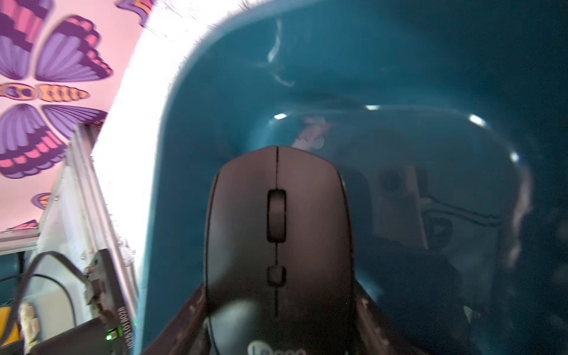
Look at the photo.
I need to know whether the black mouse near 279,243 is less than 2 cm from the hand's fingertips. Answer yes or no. no
